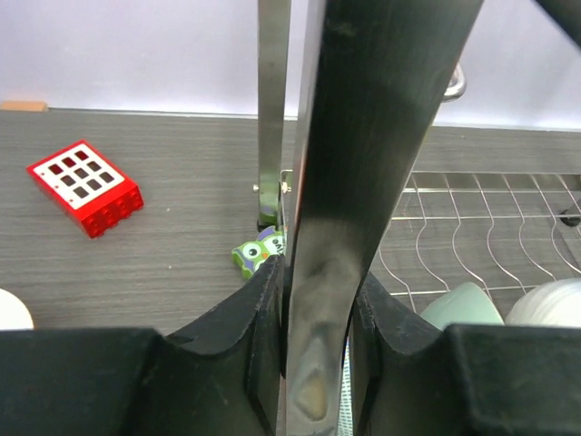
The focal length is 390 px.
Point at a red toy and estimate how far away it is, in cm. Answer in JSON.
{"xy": [97, 194], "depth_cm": 38.3}
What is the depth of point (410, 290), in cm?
40.4
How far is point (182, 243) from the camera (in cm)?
40.1
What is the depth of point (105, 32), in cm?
44.1
